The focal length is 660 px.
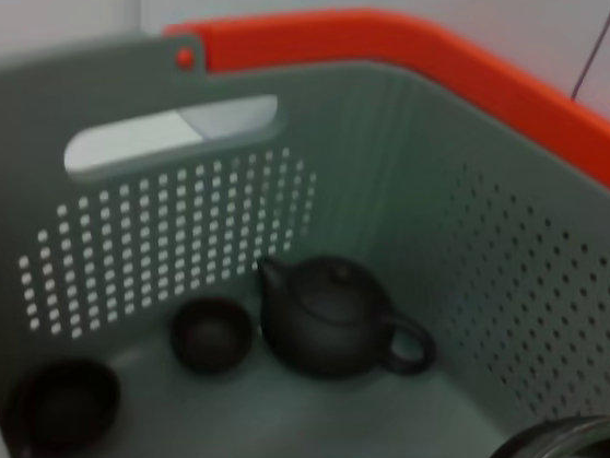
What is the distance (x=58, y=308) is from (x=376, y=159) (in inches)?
7.61

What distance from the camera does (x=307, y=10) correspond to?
1.423ft

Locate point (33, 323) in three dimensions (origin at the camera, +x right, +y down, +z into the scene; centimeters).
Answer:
(-13.5, 4.7, 33.3)

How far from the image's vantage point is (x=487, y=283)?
36.4 cm

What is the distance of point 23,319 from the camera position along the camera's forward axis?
1.070 feet

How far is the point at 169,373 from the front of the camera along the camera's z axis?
0.38m

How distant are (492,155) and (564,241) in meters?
0.05

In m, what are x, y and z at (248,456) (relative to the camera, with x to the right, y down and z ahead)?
(-0.030, 0.120, 0.352)

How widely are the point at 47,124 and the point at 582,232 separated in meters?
0.24

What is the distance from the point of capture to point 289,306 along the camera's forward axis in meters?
0.38

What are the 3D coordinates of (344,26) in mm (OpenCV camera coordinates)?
(20, -103, 337)

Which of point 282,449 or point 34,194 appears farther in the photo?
point 282,449

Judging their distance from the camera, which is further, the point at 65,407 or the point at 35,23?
the point at 35,23

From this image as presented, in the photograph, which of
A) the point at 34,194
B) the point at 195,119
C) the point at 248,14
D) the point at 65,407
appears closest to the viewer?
the point at 34,194

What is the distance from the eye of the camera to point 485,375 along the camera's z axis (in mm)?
388

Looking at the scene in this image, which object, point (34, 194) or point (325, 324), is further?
point (325, 324)

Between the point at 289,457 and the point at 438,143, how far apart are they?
18.6cm

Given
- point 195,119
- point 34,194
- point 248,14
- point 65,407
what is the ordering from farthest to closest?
point 195,119
point 248,14
point 65,407
point 34,194

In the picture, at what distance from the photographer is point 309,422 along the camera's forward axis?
37.3cm

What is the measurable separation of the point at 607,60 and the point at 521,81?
0.121 feet

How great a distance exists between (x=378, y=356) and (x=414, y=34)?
7.30 inches

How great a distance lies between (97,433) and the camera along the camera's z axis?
342 millimetres

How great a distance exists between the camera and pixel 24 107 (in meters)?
0.26
